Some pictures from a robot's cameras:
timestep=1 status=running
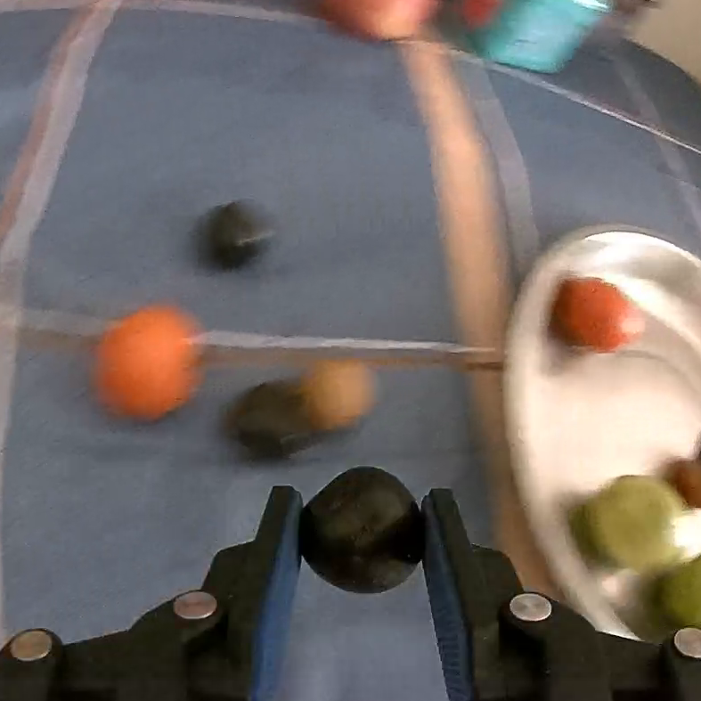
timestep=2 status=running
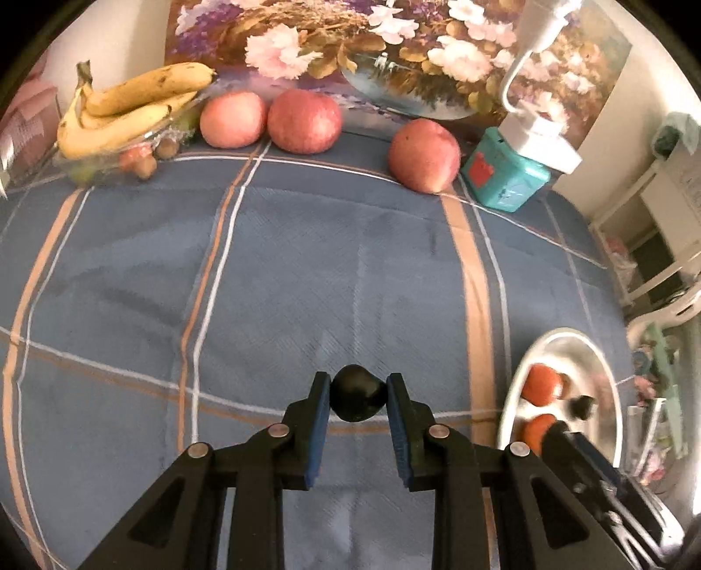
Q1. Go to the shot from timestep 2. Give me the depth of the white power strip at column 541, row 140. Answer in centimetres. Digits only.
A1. 18.8

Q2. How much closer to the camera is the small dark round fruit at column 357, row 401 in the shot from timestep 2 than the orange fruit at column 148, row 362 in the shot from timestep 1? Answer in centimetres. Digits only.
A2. 5.5

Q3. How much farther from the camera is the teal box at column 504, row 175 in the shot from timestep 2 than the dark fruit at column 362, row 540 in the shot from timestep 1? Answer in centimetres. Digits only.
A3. 12.5

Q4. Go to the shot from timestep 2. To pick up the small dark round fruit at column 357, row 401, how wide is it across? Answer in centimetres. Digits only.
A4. 2.4

